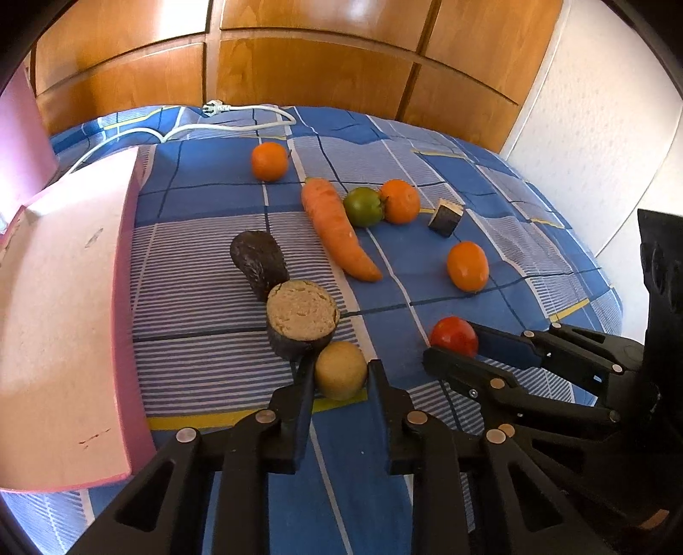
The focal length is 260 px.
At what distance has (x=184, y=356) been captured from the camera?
11.6 cm

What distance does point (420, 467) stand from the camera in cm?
5.8

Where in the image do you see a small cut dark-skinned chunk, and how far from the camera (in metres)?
(446, 219), 0.208 metres

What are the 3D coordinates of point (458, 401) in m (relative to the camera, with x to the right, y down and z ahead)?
(0.067, 0.059, 0.130)

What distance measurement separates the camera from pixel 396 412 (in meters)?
0.08

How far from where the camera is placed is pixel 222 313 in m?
0.14

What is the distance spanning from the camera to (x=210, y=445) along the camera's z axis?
65 mm

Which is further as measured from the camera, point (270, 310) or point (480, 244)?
point (480, 244)

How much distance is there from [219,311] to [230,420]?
2.38 inches

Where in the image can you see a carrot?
(337, 230)

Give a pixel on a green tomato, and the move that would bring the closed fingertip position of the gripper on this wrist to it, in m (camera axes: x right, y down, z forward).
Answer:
(363, 206), offset (0.018, -0.103, 0.058)

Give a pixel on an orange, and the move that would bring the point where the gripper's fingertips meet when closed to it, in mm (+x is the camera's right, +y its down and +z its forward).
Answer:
(400, 201), offset (50, -113, 70)

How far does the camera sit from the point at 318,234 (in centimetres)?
17.9

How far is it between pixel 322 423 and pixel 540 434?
0.313ft

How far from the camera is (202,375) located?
4.44 inches

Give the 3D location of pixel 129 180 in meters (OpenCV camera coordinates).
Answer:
(-0.167, -0.094, 0.143)

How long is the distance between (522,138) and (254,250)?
803 millimetres

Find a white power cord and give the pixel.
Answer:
[240,128]

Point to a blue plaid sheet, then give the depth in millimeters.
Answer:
(205,200), 192 millimeters

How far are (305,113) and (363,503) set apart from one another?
0.48m

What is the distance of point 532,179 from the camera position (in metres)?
0.52

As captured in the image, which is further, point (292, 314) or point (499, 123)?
point (499, 123)

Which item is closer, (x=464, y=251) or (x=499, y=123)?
(x=464, y=251)
